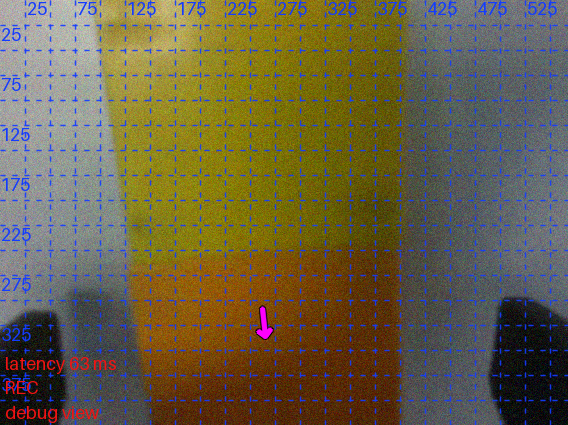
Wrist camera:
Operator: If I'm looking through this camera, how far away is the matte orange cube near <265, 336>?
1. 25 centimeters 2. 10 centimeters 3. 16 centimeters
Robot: 2
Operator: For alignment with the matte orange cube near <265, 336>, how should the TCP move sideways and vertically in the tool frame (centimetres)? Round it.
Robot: Left by 0 centimeters and up by 1 centimeter
